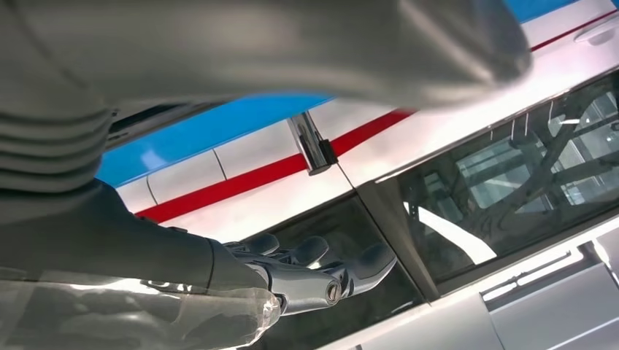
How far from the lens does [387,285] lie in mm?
1133

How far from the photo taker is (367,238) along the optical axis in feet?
3.591

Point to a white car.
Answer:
(466, 116)

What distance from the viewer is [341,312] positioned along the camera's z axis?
1.127 metres

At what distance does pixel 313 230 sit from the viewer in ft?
3.511
